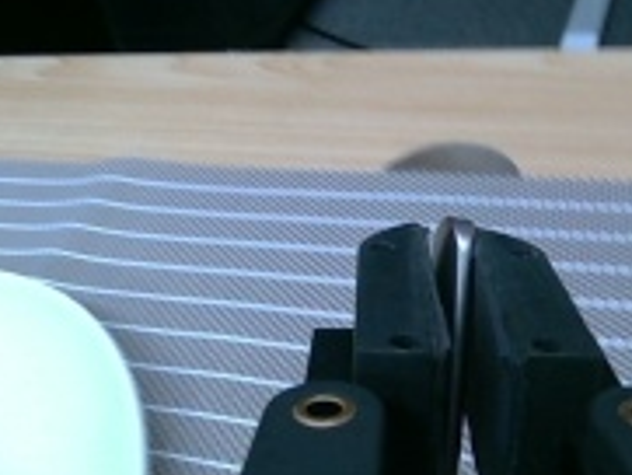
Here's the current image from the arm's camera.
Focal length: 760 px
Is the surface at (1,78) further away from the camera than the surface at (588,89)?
Yes.

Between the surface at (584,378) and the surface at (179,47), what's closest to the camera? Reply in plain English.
The surface at (584,378).

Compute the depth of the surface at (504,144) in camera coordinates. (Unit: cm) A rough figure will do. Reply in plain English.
The surface at (504,144) sits about 26cm away.

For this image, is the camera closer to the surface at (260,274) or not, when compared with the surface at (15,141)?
Yes.

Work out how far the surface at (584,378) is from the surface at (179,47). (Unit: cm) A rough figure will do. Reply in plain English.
Around 151cm, point to point.

